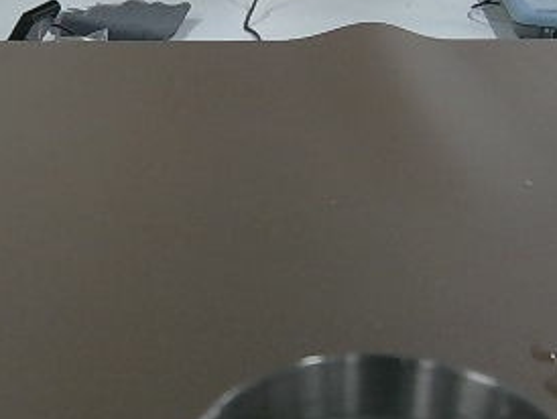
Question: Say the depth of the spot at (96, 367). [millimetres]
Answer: The camera is 311 millimetres from the spot at (96, 367).

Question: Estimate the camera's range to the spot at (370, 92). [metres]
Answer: It's 0.536 metres away.

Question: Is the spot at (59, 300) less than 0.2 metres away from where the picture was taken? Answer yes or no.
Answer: no

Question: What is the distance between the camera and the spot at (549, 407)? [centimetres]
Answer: It's 30.0 centimetres away.

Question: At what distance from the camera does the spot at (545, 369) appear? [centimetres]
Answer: About 31.7 centimetres from the camera.

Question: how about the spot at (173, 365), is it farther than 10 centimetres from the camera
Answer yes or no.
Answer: yes

